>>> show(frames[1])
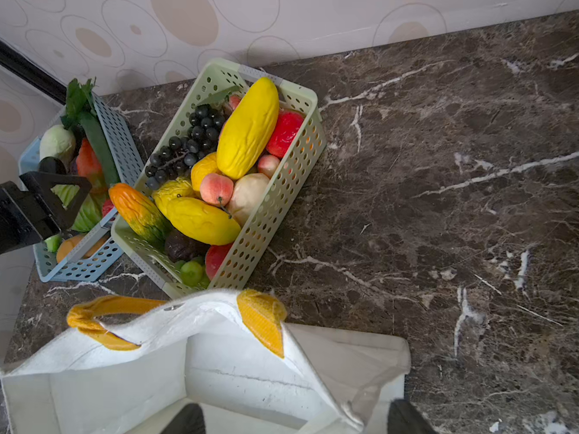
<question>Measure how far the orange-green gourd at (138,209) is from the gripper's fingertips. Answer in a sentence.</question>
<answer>From the fingertips, the distance to the orange-green gourd at (138,209) comes to 39.4 cm.</answer>
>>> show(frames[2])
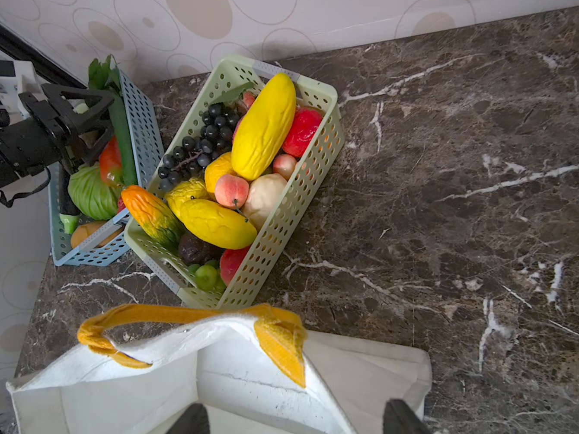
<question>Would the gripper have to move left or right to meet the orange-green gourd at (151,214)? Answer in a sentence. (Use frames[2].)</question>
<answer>Relative to my fingers, the orange-green gourd at (151,214) is on my left.</answer>
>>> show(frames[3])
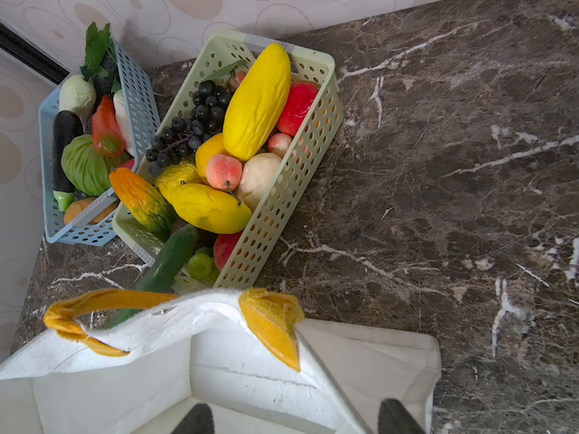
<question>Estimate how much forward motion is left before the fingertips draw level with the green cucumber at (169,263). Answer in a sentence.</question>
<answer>For the fingertips to be even with the green cucumber at (169,263), the arm must advance 22.8 cm.</answer>
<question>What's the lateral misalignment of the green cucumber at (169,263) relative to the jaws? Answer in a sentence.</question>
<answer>Lining my fingers up with the green cucumber at (169,263) takes a sideways move of 14.0 cm left.</answer>
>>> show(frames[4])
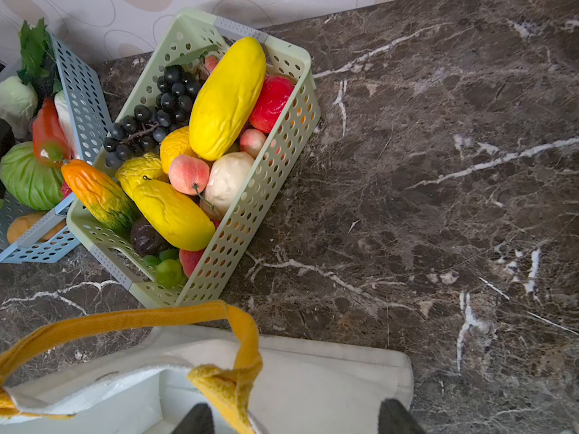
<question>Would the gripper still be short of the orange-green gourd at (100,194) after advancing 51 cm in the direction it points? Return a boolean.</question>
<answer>false</answer>
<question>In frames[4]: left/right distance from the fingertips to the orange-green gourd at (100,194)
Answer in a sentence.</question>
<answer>The arm's lateral step to align the jaws with the orange-green gourd at (100,194) is 22.5 cm left.</answer>
